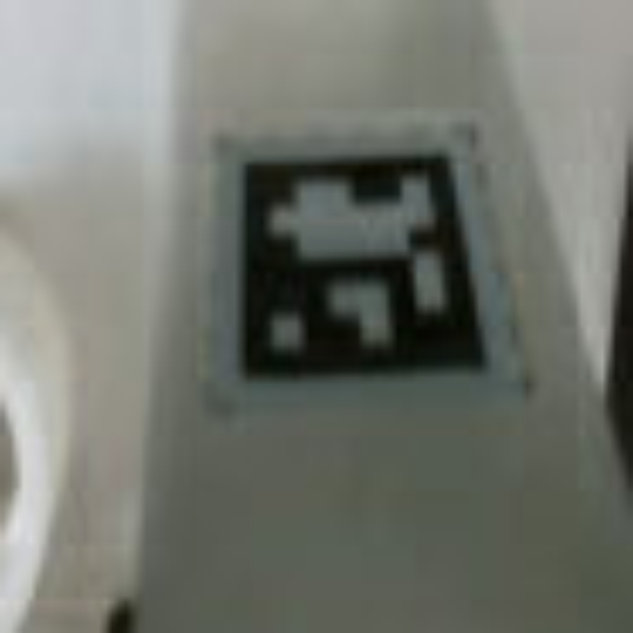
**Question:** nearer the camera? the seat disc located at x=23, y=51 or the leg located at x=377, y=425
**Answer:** the leg

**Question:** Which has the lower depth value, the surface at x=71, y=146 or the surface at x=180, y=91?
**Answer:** the surface at x=180, y=91

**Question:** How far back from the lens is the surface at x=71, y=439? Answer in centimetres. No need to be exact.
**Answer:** approximately 17 centimeters

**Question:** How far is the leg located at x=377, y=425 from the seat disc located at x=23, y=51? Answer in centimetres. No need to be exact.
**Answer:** approximately 10 centimeters

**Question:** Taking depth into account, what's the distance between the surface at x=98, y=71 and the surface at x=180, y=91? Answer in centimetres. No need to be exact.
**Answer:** approximately 5 centimeters

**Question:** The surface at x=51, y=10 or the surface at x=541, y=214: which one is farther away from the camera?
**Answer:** the surface at x=51, y=10

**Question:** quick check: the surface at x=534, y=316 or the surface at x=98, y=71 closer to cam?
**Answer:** the surface at x=534, y=316

